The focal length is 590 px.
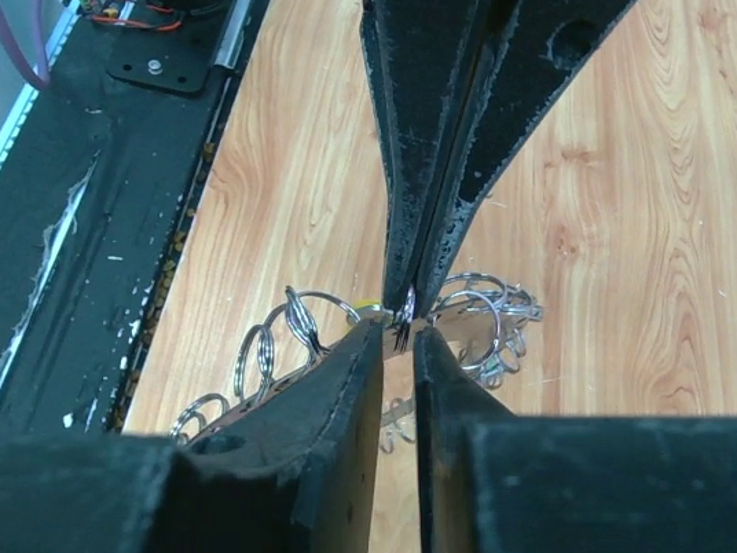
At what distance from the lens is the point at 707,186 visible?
0.493 metres

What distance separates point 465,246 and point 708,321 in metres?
0.202

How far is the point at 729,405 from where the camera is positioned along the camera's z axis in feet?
1.359

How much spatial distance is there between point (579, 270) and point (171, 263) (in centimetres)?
29.7

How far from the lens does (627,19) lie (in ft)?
1.851

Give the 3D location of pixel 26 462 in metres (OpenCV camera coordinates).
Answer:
(-0.019, 0.011, 0.035)

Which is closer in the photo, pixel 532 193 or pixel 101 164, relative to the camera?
pixel 101 164

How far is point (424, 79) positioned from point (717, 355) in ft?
1.398

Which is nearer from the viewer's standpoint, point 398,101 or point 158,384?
point 398,101

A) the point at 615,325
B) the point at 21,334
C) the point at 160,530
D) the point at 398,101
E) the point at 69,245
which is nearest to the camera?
the point at 160,530

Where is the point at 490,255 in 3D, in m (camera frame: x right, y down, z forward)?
(0.093, -0.016, 0.438)

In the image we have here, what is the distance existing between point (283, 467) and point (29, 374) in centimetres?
36.1

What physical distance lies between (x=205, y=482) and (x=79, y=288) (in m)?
0.387

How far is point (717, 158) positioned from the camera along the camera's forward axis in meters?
0.507

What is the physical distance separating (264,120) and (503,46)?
387 mm

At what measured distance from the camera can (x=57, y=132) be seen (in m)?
0.429

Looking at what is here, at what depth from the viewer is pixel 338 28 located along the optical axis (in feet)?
1.665

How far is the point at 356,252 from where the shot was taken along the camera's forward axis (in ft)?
1.396

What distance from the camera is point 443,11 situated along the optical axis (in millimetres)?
93

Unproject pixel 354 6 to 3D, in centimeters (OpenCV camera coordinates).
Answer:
(-1.2, -24.0, 52.0)

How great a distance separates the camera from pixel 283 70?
48.1 centimetres

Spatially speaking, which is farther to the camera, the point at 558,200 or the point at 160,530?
the point at 558,200

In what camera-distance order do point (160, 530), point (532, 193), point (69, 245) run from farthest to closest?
point (532, 193) → point (69, 245) → point (160, 530)
